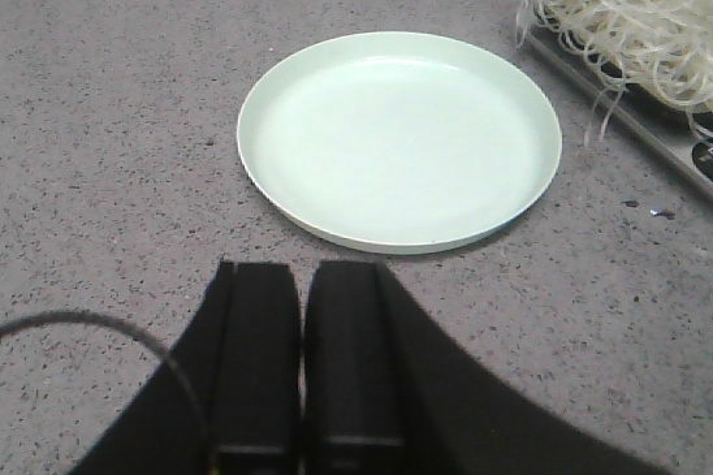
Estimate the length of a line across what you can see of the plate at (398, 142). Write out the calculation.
True size ≈ 18.2 cm
Edges: (238, 143), (560, 143)
Apparent size = 560 − 238 = 322 px
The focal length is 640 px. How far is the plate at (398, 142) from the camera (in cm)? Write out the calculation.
Distance from the camera = focal length × true size ÷ apparent size = 640 × 18.2 ÷ 322 = 36.2 cm
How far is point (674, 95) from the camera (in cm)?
35.2
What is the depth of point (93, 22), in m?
0.510
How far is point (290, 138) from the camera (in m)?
0.394
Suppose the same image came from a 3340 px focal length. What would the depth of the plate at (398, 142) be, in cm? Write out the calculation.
Distance from the camera = focal length × true size ÷ apparent size = 3340 × 18.2 ÷ 322 = 188.8 cm
